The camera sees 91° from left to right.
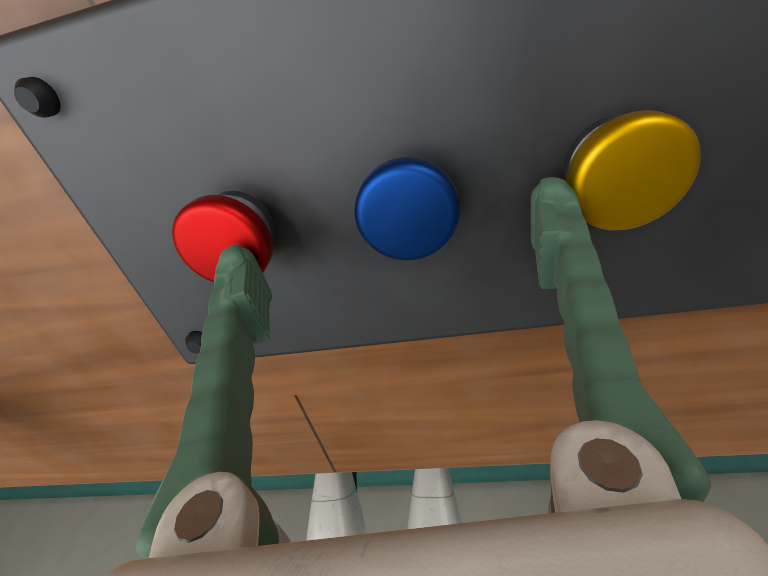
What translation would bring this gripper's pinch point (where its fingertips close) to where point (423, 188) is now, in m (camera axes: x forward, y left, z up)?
(-0.023, -0.013, 0.020)

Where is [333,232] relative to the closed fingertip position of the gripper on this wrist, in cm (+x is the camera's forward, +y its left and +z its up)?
(2.3, 3.0, 0.8)

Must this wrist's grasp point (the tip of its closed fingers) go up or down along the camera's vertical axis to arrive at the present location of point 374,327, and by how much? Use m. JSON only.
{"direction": "down", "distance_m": 0.046}

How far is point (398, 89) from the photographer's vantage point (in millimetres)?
158

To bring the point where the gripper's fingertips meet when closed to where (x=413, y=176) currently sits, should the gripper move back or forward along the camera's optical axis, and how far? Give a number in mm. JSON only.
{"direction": "back", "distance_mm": 25}

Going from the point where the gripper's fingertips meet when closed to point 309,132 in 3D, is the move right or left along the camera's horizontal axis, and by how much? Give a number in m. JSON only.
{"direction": "left", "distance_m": 0.037}

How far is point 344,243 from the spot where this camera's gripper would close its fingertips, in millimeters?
36

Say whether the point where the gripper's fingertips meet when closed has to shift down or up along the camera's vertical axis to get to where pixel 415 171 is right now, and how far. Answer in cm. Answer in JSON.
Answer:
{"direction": "up", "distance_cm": 2.5}

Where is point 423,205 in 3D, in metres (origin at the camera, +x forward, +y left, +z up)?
(0.157, -0.017, 0.034)

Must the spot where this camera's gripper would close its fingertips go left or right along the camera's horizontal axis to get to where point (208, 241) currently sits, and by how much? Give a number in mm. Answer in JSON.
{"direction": "left", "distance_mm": 85}

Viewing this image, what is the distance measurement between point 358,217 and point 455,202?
0.137 feet

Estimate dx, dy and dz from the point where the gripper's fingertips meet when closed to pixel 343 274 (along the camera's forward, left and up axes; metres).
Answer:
(0.038, 0.026, -0.013)

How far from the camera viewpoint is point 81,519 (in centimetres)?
209.7

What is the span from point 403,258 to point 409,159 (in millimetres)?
44

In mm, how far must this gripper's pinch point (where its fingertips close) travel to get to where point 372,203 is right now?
24

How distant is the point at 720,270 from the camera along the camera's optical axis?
195 mm

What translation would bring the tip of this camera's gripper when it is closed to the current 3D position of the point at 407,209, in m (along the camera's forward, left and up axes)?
(-0.017, -0.007, 0.012)

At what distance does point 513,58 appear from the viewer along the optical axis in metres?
0.149

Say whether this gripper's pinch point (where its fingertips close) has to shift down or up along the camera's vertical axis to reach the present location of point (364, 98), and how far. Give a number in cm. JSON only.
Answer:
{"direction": "up", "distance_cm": 6.0}

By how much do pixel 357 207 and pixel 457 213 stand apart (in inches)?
1.68
